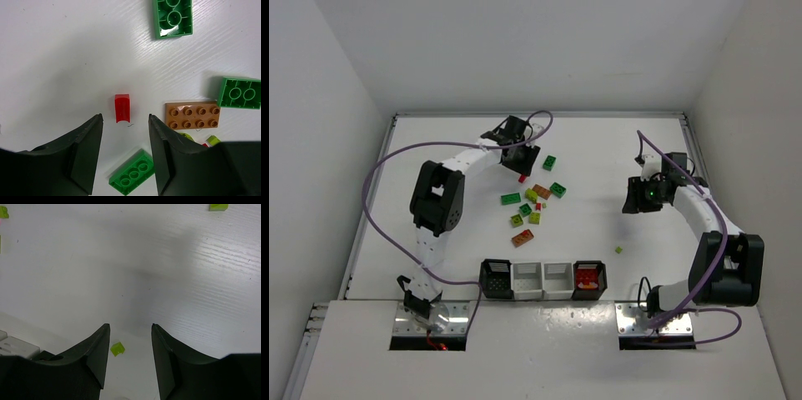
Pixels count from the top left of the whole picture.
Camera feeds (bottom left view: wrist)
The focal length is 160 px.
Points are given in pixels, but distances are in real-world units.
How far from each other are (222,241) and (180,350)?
15.2 centimetres

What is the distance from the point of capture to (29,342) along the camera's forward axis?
0.32 m

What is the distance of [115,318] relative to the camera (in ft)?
0.81

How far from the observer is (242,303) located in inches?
7.53

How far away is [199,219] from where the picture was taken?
0.18 m

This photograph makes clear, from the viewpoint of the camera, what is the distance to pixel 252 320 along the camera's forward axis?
19.4 centimetres

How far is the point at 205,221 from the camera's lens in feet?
0.58

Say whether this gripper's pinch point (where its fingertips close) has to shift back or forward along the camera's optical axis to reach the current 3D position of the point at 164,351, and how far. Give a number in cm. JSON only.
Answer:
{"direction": "back", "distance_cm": 5.9}

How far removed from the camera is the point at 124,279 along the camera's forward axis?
0.22m

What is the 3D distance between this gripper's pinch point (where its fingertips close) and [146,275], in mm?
90

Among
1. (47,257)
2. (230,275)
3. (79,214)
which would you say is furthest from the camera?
(47,257)

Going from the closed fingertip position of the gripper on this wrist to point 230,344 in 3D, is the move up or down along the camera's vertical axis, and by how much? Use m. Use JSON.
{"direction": "down", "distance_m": 0.033}

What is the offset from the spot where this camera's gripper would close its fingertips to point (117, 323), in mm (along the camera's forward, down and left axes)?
(100, 8, 21)

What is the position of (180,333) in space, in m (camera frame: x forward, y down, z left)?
(0.225, 0.041, -0.066)

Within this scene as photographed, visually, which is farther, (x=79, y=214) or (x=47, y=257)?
(x=47, y=257)

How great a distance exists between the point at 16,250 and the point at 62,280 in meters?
0.10

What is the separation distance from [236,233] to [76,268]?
20.9cm

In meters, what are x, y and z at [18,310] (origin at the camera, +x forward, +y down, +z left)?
(0.302, 0.013, 0.219)

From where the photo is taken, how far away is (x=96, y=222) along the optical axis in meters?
0.21

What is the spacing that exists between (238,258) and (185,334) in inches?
4.46

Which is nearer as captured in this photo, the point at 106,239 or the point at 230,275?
the point at 230,275

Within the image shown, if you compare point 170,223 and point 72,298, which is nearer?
point 170,223

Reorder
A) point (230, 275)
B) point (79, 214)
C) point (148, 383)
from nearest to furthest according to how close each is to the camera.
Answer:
point (230, 275), point (79, 214), point (148, 383)

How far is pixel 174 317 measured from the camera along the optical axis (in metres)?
0.22

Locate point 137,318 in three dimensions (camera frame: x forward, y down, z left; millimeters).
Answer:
(237, 21, -5)

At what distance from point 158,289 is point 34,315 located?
0.770ft

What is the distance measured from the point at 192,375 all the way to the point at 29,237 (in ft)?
0.96
